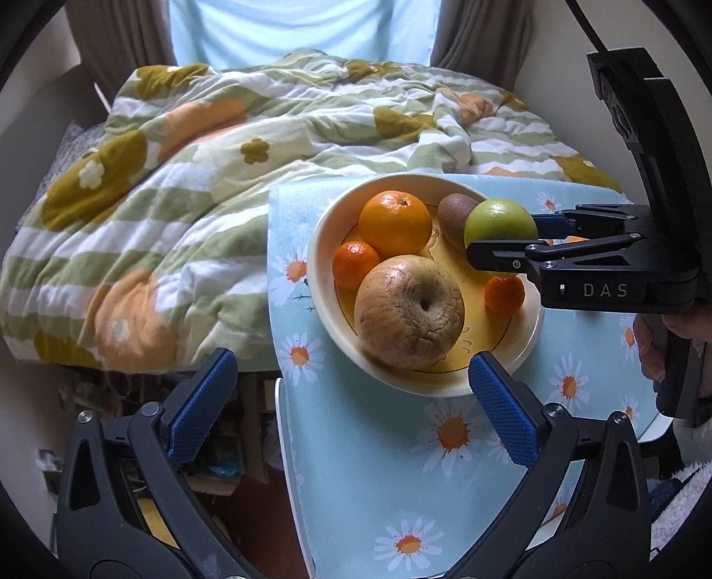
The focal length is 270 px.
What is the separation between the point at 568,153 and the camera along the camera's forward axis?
633 mm

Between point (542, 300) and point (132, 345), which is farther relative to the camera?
point (132, 345)

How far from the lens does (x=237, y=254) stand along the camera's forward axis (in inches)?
15.91

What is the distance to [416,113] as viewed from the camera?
0.707 m

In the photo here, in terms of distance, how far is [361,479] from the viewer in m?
0.152

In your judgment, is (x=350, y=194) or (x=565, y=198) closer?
(x=350, y=194)

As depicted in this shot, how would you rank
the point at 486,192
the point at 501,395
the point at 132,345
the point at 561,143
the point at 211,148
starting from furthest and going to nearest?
the point at 561,143 → the point at 211,148 → the point at 132,345 → the point at 486,192 → the point at 501,395

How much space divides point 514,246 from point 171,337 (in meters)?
0.494

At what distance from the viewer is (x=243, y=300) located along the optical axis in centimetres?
38.6

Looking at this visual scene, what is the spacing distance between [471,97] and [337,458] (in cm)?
106.3

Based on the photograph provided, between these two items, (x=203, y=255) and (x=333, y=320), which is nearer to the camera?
(x=333, y=320)

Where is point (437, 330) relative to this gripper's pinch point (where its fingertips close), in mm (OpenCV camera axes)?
(47, -2, 16)

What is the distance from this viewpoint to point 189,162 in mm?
485

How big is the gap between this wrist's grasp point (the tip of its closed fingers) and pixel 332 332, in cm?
4.3

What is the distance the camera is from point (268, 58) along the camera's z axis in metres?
0.996

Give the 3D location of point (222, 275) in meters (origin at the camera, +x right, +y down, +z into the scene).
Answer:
(-0.206, 0.006, 0.396)

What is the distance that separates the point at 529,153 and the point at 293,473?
0.920 meters

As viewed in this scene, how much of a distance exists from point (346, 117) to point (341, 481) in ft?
2.270

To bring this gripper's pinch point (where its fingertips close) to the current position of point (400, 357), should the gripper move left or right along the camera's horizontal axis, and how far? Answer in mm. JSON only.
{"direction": "right", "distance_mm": 26}

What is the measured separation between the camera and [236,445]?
1.845 ft

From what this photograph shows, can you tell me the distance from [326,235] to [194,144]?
0.545 m

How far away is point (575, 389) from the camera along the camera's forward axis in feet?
0.604

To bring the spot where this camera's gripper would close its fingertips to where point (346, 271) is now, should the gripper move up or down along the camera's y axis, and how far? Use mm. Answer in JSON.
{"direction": "up", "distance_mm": 36}

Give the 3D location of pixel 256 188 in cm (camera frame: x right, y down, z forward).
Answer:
(-20.6, -17.9, 53.9)

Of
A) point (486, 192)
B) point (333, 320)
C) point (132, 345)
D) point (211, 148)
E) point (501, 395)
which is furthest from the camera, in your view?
point (211, 148)

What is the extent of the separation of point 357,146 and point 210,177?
345mm

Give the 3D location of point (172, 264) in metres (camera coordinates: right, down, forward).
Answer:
(-0.342, -0.015, 0.436)
